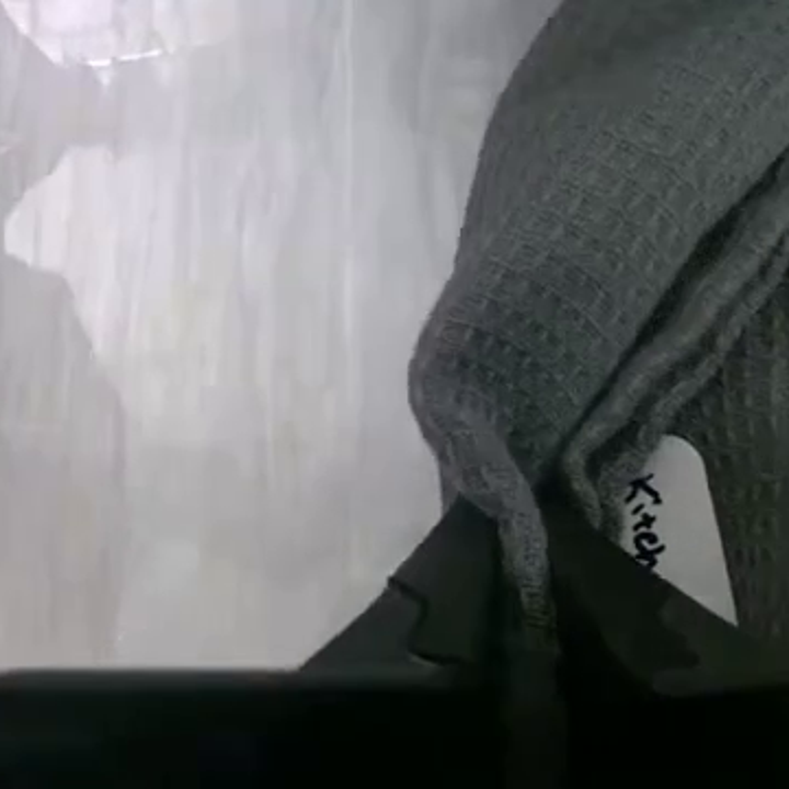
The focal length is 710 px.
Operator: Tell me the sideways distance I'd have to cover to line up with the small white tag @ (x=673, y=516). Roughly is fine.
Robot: Right 22 mm.
